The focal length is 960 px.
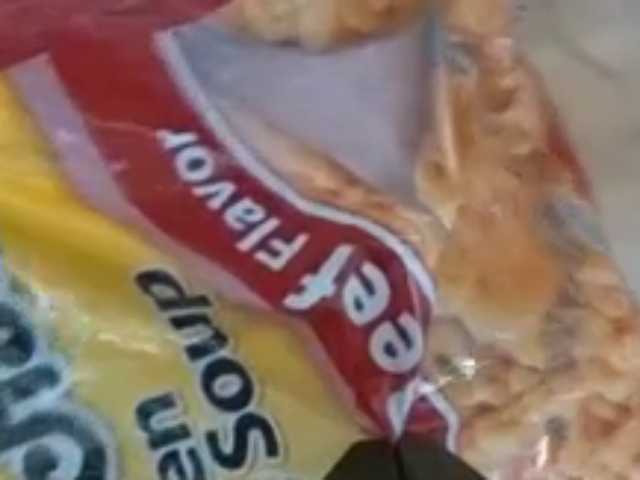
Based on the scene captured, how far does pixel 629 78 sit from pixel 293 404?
262mm

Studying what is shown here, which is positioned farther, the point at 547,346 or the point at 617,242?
the point at 617,242

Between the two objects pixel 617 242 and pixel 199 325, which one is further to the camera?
pixel 617 242

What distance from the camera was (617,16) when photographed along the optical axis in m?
0.330

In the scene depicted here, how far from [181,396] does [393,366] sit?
0.079 ft

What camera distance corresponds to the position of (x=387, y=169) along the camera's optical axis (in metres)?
0.111

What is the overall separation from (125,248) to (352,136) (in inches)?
1.13

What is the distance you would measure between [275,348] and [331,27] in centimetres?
3.8

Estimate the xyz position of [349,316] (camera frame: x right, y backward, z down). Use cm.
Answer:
(0.3, -10.7, 0.9)

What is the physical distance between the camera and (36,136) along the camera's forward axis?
10.7 centimetres

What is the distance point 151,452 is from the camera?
0.107 meters

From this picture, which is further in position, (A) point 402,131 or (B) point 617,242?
(B) point 617,242

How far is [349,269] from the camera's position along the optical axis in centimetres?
10.8

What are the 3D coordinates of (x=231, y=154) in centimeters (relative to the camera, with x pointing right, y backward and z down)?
(-1.0, -10.7, -0.9)

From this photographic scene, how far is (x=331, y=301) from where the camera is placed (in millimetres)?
107

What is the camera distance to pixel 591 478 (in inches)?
4.73

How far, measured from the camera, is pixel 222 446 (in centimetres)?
10.7

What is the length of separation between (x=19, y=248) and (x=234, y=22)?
0.116ft

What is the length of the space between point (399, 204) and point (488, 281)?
1.5 cm

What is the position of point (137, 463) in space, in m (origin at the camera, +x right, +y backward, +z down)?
(-0.021, -0.107, 0.025)

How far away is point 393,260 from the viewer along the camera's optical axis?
10.9 cm
